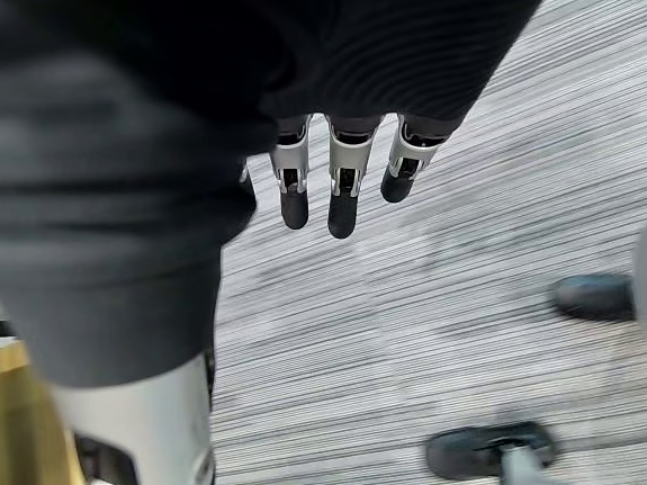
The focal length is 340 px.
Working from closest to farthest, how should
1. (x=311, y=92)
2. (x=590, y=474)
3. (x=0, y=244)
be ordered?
(x=0, y=244) < (x=311, y=92) < (x=590, y=474)

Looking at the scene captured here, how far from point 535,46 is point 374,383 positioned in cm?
61.9

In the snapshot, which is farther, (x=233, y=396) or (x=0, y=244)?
(x=233, y=396)

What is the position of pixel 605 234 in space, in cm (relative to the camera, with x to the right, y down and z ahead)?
(40.3, -1.1, 49.5)

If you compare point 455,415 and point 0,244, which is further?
point 455,415

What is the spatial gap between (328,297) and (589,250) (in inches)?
15.98

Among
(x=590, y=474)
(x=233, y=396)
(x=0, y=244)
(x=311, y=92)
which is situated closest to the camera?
(x=0, y=244)

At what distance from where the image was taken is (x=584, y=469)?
1.502ft

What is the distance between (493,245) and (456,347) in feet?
0.556

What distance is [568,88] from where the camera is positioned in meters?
0.542

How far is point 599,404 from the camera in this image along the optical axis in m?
0.464

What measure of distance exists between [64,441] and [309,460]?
1.479ft

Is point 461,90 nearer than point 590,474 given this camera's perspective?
Yes

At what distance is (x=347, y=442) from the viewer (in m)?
0.578

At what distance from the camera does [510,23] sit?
0.058 metres

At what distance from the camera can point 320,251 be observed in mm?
646

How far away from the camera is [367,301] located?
599mm

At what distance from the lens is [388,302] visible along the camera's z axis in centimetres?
58.5

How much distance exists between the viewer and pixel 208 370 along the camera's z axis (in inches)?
2.66

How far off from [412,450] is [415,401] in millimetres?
76

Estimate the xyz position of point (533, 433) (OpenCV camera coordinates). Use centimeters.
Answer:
(29.0, 26.4, 47.3)

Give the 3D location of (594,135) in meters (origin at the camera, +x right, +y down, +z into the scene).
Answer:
(0.406, -0.160, 0.520)
